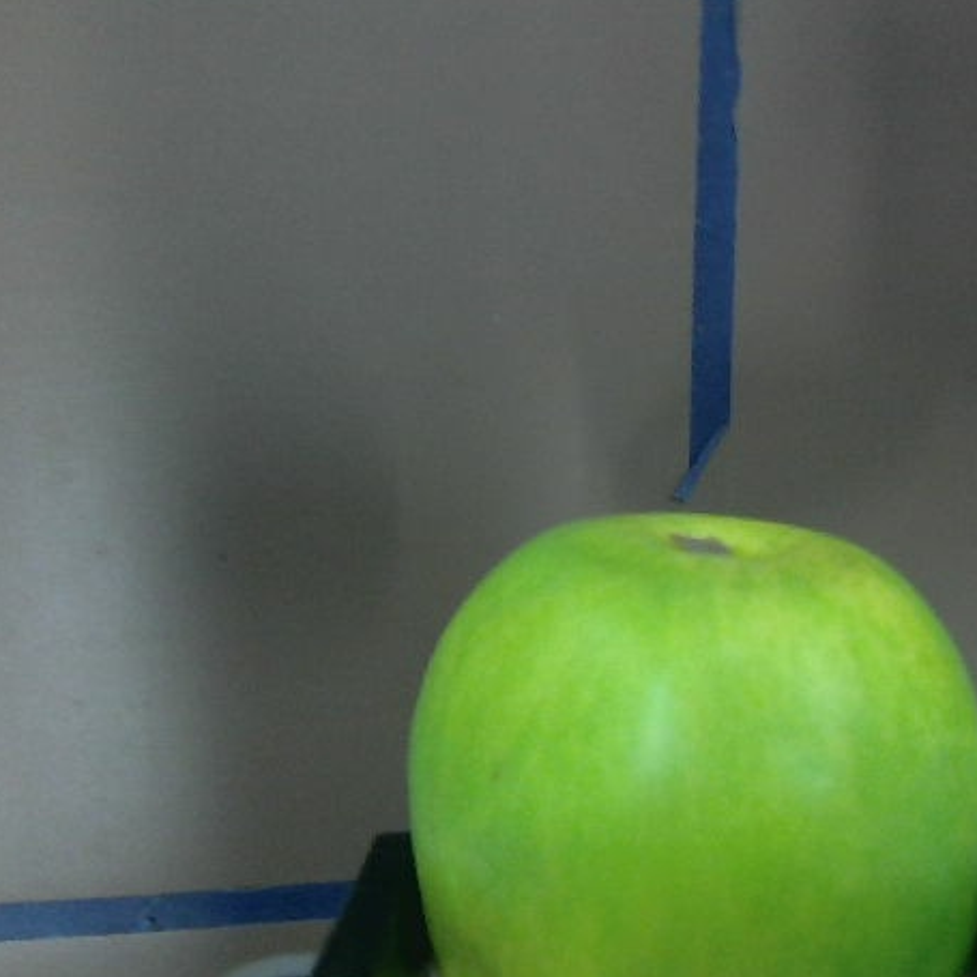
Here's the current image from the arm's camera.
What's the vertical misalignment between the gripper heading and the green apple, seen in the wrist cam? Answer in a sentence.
Seen from the wrist camera, the green apple sits off the gripper axis vertically, at 23 millimetres up.
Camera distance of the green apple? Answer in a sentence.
The green apple lies at roughly 133 millimetres from the camera.
